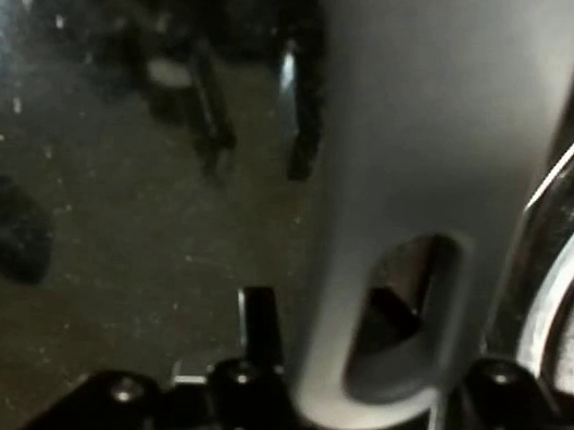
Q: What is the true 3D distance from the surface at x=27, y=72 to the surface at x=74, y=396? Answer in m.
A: About 0.079 meters apart.
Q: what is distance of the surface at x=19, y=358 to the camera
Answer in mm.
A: Somewhere near 208 millimeters.
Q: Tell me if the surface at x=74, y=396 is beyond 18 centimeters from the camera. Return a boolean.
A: False
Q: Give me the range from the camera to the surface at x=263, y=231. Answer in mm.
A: Around 200 millimeters.
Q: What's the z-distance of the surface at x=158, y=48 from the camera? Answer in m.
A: 0.168 meters or so.
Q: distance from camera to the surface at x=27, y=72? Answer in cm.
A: Its depth is about 16.5 centimeters.
